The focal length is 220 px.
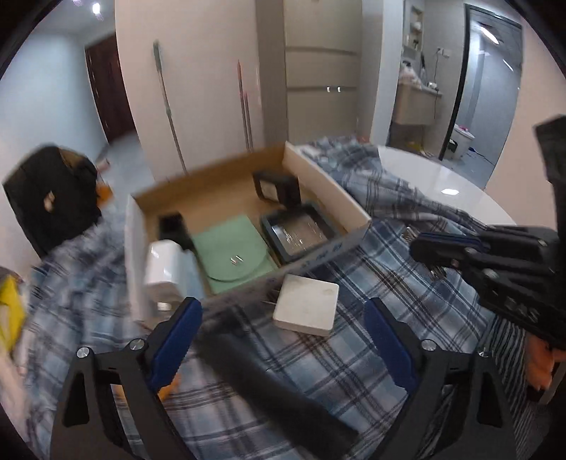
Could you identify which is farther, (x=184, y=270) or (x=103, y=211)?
(x=103, y=211)

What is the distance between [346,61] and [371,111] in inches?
21.34

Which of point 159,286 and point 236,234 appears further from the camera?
point 236,234

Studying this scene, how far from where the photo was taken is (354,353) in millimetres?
161

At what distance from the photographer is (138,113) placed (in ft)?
3.440

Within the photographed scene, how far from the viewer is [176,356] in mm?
74

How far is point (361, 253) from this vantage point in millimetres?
231

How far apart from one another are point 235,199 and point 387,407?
0.954 feet

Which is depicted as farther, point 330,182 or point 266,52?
point 266,52

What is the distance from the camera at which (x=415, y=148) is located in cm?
215.0

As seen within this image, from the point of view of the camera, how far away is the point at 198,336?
0.569ft

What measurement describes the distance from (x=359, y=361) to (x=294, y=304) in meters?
0.076

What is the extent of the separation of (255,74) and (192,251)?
154.3cm

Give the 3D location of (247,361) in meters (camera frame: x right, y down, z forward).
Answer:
(-0.027, 0.096, 0.150)

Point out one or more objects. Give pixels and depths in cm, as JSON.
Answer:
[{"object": "green pouch", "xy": [231, 252], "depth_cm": 22.6}, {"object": "white charger", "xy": [162, 263], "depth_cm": 14.8}, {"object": "dark tray", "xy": [298, 231], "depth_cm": 24.5}, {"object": "white square block", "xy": [306, 308], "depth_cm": 17.2}, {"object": "cardboard box", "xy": [354, 209], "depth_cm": 22.7}]

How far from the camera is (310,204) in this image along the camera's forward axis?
0.835 ft

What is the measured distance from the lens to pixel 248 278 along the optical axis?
0.209 metres

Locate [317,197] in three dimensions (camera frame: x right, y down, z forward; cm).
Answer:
(4.7, -5.6, 28.7)
